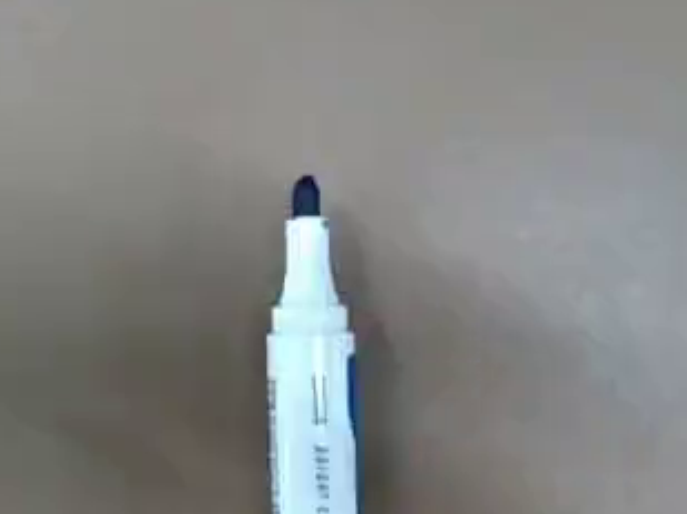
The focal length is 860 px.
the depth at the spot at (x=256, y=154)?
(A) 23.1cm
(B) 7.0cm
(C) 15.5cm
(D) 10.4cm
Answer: (C) 15.5cm
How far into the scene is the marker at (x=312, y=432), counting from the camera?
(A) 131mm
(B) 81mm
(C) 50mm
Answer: (A) 131mm
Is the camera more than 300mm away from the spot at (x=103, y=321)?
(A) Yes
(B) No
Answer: (B) No
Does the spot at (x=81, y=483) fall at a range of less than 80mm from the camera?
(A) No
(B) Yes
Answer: (A) No
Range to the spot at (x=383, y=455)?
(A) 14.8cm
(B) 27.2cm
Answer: (A) 14.8cm
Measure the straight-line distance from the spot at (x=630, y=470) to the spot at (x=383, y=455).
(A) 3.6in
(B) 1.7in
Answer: (B) 1.7in
